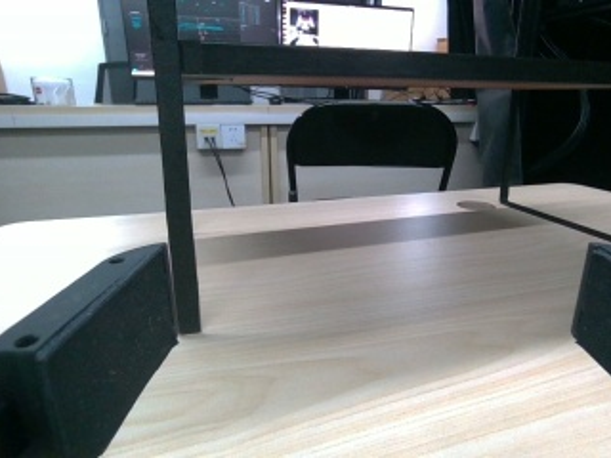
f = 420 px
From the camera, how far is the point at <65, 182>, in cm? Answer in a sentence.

The distance from the camera to the point at <65, 182> is 140.1cm.

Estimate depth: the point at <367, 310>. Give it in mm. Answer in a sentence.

The point at <367, 310> lies at roughly 308mm from the camera.

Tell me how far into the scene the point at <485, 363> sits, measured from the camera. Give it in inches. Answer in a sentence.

In this image, the depth of the point at <485, 363> is roughly 9.4in.

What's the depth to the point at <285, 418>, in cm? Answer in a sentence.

The range from the camera to the point at <285, 418> is 20.2cm.

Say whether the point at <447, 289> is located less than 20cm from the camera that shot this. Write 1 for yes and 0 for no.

0

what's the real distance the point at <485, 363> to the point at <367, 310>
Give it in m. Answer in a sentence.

The Euclidean distance from the point at <485, 363> to the point at <367, 310> measures 0.094m.

